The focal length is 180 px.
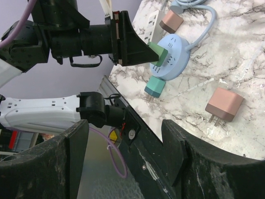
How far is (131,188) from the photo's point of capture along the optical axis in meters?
0.454

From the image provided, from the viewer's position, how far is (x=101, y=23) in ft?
2.288

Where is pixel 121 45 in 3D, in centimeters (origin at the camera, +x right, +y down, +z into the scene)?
(-2.1, -10.1, 34.0)

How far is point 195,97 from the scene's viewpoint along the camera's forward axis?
0.363 m

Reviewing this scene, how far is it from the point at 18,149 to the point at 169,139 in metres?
2.554

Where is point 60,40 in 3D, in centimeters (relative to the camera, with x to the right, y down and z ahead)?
(-12.7, -10.4, 31.9)

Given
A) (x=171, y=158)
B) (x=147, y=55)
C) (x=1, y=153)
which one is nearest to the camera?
(x=171, y=158)

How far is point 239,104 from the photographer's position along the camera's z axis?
0.906 feet

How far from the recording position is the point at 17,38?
0.984ft

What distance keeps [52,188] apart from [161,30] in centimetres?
50.2

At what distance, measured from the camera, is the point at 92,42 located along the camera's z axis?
1.086 feet

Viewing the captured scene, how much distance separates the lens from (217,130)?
1.006 feet

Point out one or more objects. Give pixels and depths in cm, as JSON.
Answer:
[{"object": "hub", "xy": [174, 62], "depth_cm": 39.5}, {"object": "green plug", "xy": [158, 54], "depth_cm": 39.5}]

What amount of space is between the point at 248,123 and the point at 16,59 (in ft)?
1.309

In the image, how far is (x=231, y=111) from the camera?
0.899 ft

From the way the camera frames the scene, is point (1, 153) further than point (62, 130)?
Yes

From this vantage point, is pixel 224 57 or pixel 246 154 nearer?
pixel 246 154

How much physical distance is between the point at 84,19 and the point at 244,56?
11.00 inches
